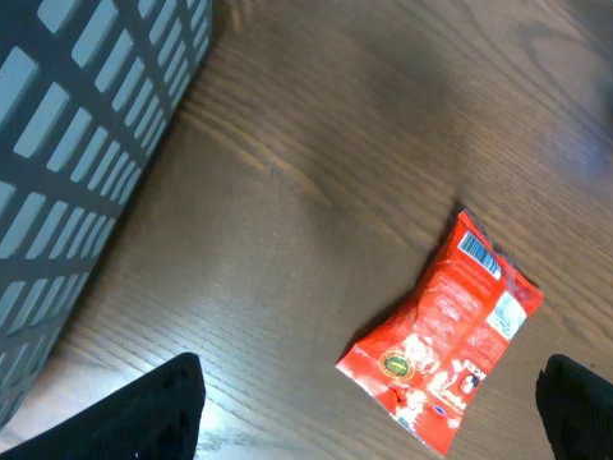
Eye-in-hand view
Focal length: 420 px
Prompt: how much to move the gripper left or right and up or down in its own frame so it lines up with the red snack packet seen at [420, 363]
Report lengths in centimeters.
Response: 4.2 cm to the right; 16.5 cm down.

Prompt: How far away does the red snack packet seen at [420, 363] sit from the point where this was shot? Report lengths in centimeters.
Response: 32.6 cm.

